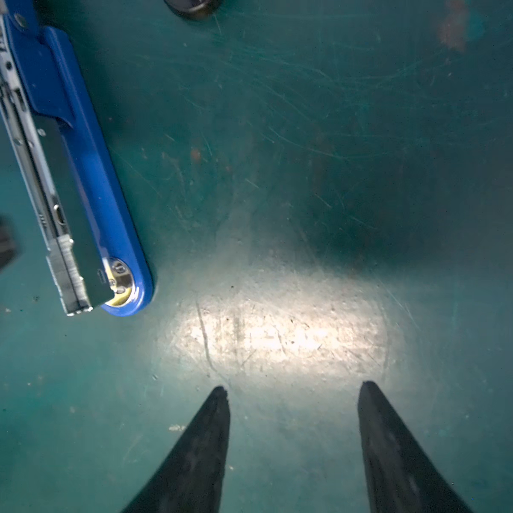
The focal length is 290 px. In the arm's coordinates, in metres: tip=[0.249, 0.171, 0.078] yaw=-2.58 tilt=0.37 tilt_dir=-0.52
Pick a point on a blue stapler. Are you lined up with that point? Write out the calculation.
Blue stapler: at (28, 57)
Where the gripper would land: (307, 313)
Offset right in the picture ≈ -0.133 m
Offset up in the picture ≈ 0.123 m
Picture right, in the arm's axes = (cos(yaw), sin(yaw)) = (cos(-2.58), sin(-2.58)) = (-0.846, -0.533)
Picture up, in the arm's axes = (-sin(yaw), cos(yaw)) = (0.533, -0.846)
Move = offset right × picture right + offset up × picture up = -0.133 × (-0.846, -0.533) + 0.123 × (0.533, -0.846) = (0.178, -0.033) m
Goal = tip + move = (0.249, 0.171) + (0.178, -0.033) = (0.427, 0.138) m
Length of the move = √(0.178² + (-0.033)²) = 0.181 m
Lined up (within 0.02 m)? 0.181 ≥ 0.02, so no
